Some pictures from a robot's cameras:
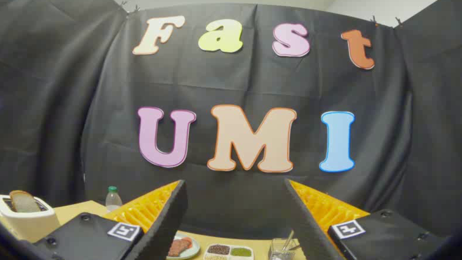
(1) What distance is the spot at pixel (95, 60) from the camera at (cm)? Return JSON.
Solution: {"result_cm": 90.2}
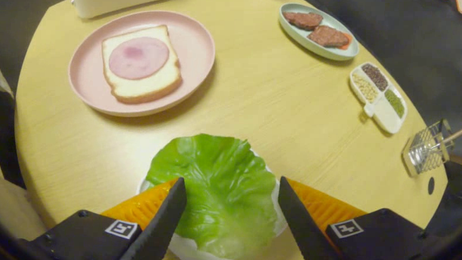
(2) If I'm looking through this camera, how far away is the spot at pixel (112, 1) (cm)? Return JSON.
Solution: {"result_cm": 23.7}
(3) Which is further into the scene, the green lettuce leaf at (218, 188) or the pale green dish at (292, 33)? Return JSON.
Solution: {"result": "pale green dish"}
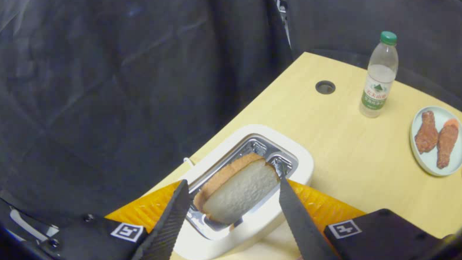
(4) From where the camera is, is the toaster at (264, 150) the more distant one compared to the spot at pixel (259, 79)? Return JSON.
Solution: {"result": false}
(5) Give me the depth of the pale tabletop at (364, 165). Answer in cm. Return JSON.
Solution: {"result_cm": 31.5}
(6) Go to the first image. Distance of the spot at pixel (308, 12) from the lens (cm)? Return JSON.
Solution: {"result_cm": 91.3}
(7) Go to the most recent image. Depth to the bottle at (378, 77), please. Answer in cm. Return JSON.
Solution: {"result_cm": 28.0}
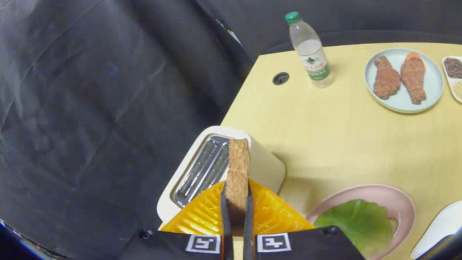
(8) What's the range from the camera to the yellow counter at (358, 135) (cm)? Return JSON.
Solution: {"result_cm": 32.8}
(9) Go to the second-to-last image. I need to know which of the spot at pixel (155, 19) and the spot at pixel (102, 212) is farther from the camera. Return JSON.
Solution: {"result": "spot at pixel (102, 212)"}
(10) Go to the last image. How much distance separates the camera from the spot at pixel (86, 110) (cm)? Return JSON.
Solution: {"result_cm": 47.1}
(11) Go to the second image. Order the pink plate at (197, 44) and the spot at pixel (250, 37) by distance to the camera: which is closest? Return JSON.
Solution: {"result": "pink plate at (197, 44)"}
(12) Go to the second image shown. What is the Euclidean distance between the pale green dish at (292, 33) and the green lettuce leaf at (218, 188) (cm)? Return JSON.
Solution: {"result_cm": 32.8}
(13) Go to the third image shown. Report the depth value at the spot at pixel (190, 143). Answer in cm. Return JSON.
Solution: {"result_cm": 65.6}
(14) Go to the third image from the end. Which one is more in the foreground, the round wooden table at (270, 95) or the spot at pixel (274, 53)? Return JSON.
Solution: {"result": "round wooden table at (270, 95)"}
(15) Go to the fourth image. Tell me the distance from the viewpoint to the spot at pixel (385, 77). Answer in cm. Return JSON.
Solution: {"result_cm": 31.7}
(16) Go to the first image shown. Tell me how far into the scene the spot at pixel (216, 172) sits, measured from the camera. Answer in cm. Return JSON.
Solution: {"result_cm": 79.9}
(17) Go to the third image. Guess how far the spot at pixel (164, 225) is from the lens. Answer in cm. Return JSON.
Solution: {"result_cm": 8.7}
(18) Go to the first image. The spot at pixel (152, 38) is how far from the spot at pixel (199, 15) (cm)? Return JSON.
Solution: {"result_cm": 34.4}
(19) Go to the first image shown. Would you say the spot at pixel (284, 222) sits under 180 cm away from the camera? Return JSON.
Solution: {"result": true}
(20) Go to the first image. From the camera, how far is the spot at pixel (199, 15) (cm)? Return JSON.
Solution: {"result_cm": 100.5}
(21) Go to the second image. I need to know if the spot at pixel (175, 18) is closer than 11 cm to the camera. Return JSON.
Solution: {"result": false}
